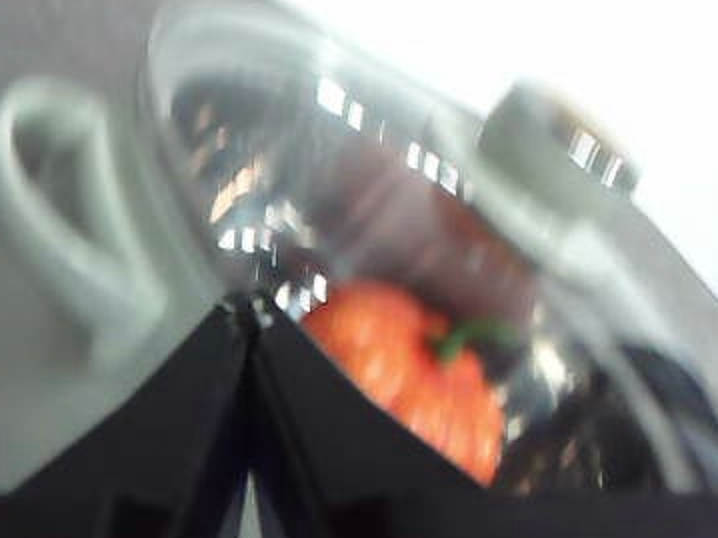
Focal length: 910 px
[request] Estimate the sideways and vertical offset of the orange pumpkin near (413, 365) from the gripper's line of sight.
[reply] 5.4 centimetres to the right, 10.1 centimetres down
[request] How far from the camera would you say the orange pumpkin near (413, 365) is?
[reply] 29.6 centimetres
